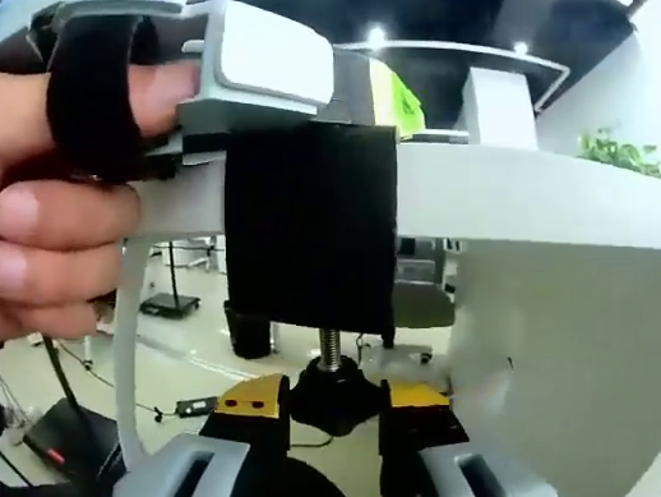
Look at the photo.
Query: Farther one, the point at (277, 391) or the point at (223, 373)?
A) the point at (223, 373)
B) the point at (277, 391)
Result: A
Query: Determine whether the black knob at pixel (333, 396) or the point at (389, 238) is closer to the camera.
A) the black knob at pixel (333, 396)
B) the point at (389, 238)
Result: B
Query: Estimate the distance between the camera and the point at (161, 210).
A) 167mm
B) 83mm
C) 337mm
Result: B
